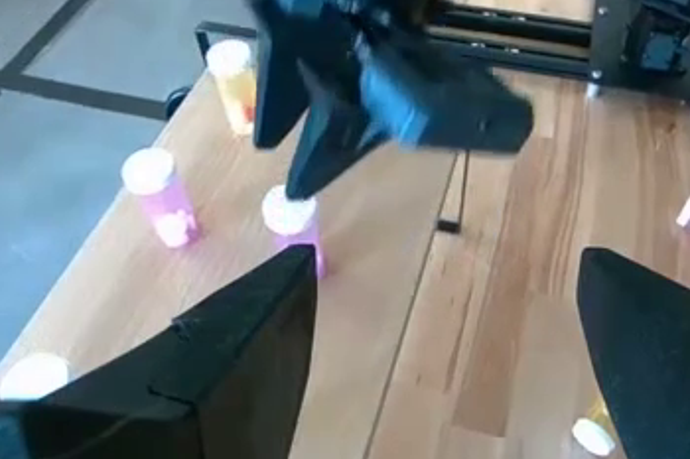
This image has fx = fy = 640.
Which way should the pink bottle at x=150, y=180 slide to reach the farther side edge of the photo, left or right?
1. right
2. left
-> 1.
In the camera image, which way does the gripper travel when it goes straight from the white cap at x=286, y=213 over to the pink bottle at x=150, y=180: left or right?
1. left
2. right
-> 1.
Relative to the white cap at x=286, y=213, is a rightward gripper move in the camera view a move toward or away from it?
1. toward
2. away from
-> 2.
